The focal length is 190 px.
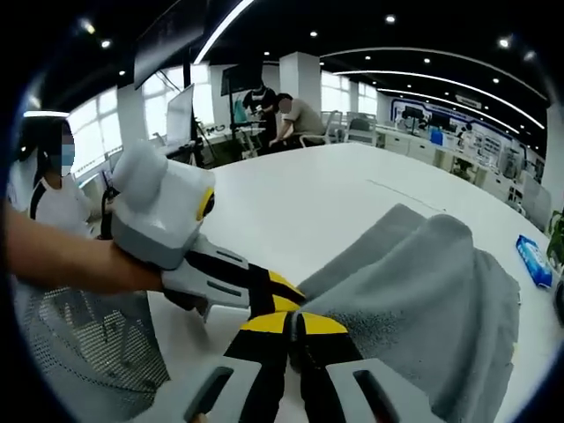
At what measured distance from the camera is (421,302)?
0.151 meters

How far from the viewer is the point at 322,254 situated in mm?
252

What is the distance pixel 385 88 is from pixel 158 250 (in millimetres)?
7243

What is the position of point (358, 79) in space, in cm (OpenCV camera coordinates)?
(210.3, -447.1, 412.9)

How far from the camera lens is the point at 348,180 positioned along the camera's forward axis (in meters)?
0.493

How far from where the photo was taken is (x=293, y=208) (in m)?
0.362

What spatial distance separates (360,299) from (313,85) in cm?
407.1

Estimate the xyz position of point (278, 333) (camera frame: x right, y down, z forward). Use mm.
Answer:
(-6, 53, 81)

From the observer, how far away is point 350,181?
0.488 m

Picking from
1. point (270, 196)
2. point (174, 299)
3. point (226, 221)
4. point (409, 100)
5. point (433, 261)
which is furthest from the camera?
point (409, 100)

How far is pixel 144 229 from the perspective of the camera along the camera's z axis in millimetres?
82

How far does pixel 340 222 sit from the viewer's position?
0.316 meters

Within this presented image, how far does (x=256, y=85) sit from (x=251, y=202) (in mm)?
1573

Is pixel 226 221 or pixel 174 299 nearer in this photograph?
pixel 174 299

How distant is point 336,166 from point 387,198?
0.264 meters

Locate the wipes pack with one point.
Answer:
(534, 261)

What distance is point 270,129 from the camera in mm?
2023

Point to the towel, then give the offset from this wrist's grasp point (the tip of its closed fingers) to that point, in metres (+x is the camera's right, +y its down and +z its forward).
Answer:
(423, 291), offset (0.140, 0.020, 0.034)

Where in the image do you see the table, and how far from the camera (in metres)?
(300,189), 0.437 metres

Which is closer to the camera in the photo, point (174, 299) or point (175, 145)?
point (174, 299)
